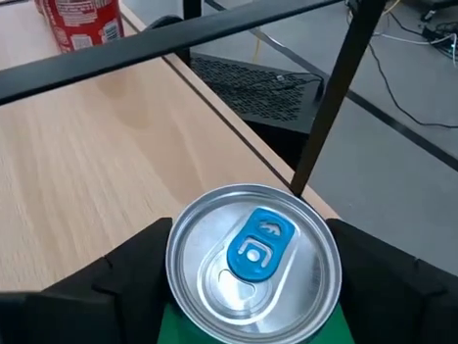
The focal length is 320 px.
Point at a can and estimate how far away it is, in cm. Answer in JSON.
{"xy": [253, 270], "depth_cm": 8.9}
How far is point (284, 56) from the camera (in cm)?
202.3
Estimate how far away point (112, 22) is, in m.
0.293
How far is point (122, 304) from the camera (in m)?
0.065
